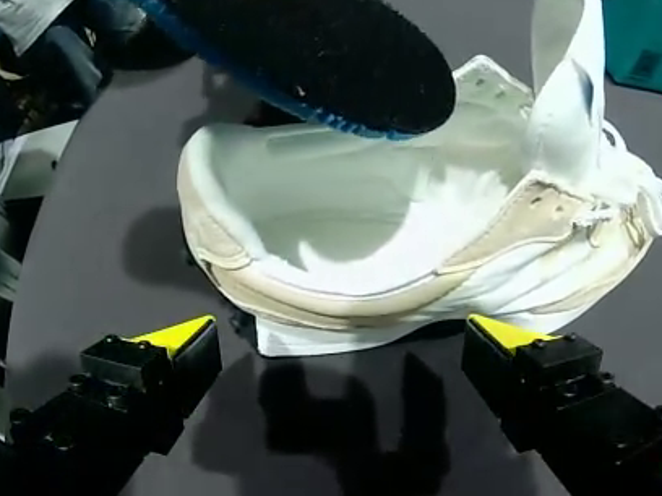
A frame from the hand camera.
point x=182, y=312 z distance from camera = 19.9 centimeters
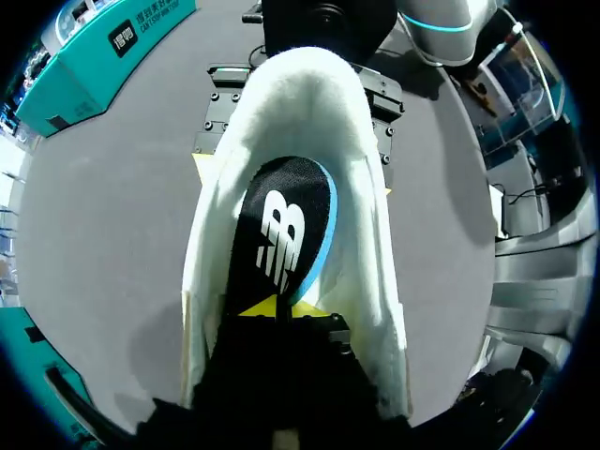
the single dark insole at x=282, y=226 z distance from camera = 10.8 centimeters
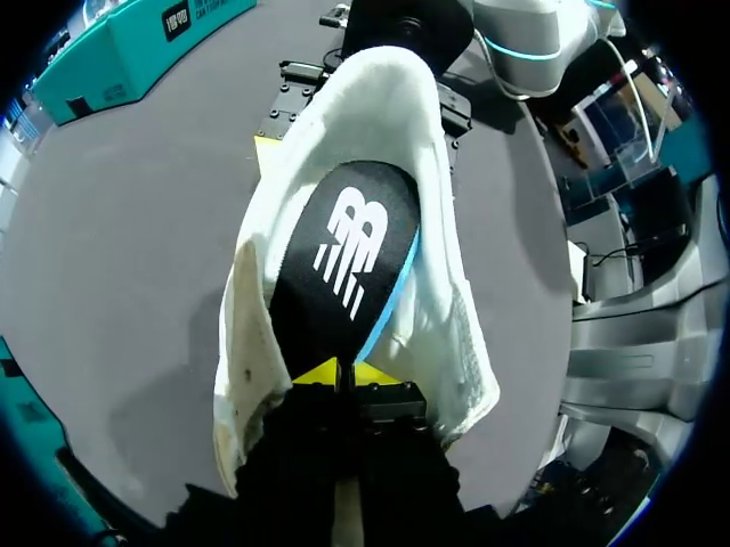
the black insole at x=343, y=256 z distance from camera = 10.8 centimeters
